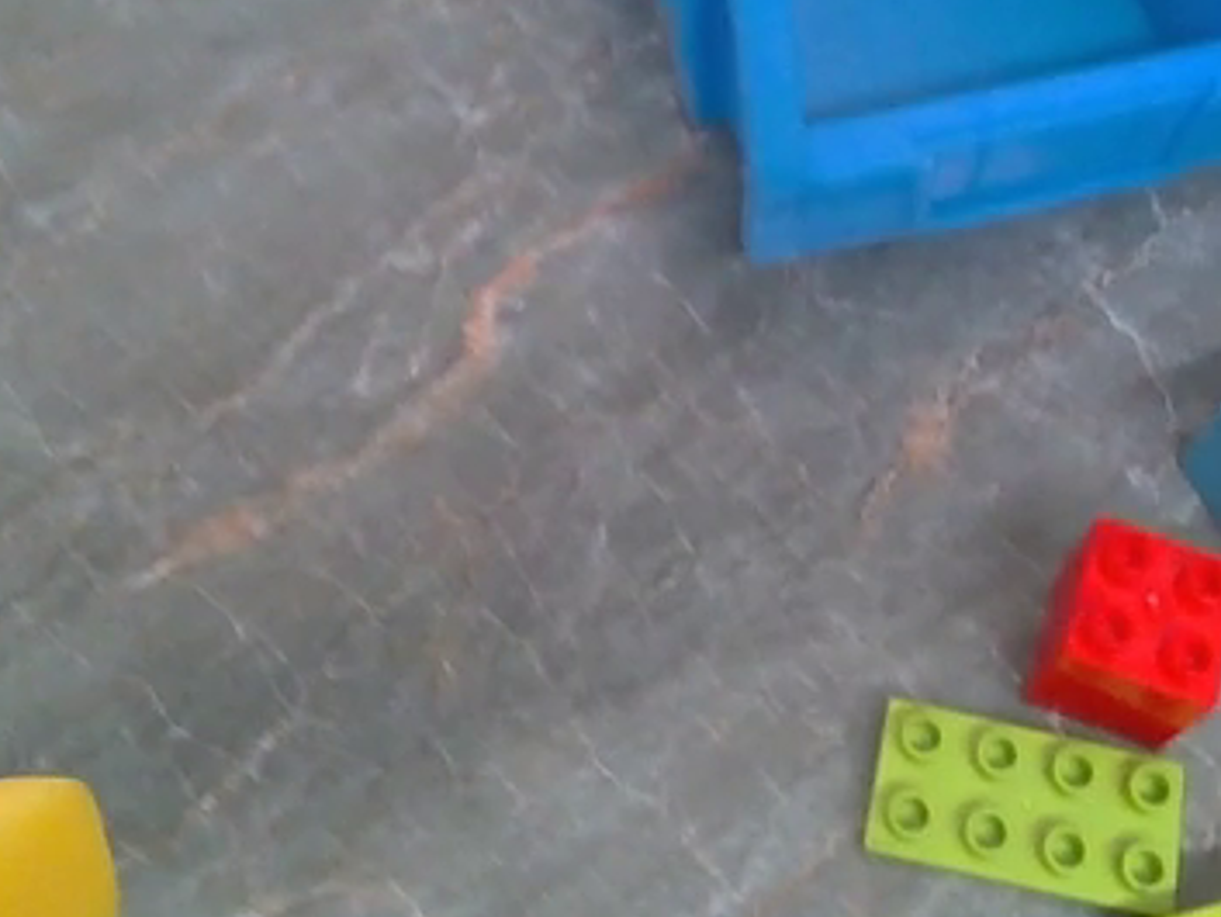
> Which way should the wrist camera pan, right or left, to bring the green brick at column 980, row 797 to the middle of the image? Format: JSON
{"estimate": "right"}
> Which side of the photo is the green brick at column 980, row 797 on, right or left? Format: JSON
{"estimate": "right"}
